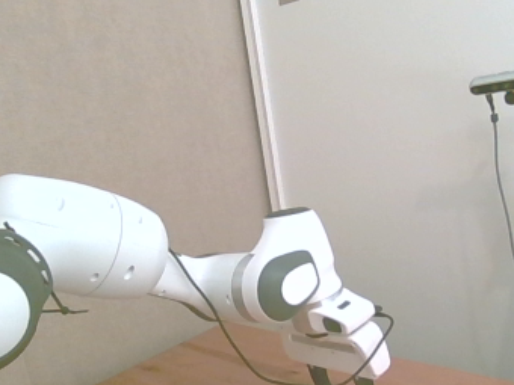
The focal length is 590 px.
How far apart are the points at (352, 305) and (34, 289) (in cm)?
46.2
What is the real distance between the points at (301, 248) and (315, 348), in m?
0.186
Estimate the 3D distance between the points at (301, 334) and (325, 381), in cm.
9.4
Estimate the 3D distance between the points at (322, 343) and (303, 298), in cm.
14.2
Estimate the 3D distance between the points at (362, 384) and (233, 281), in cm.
25.4
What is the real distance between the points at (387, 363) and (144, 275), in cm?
38.9
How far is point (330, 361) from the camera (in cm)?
88.8
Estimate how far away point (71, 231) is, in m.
0.530
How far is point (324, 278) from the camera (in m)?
0.831
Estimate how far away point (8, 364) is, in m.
0.451
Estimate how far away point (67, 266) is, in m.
0.536
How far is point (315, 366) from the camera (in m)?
0.937
